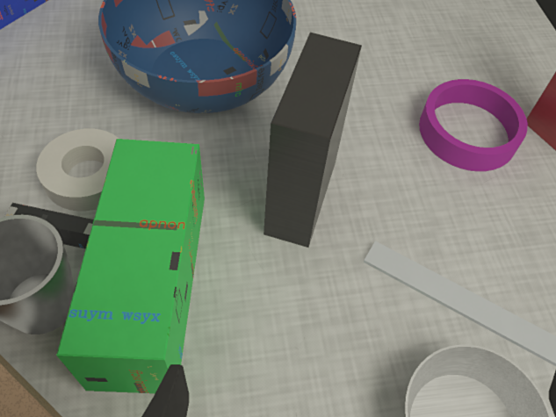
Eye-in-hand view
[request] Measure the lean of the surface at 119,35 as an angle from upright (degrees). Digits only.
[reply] 22
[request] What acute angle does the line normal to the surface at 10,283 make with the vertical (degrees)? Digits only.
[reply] 80
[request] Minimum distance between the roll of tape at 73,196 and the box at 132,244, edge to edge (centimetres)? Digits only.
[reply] 0.7
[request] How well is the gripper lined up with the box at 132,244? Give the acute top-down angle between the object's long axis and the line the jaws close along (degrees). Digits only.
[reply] 89
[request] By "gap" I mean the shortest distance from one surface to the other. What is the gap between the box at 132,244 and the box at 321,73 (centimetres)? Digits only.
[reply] 4.9
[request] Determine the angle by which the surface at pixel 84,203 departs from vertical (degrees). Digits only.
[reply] 0
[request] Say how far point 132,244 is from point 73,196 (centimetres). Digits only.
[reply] 10.5
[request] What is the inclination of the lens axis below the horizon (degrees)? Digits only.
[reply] 56
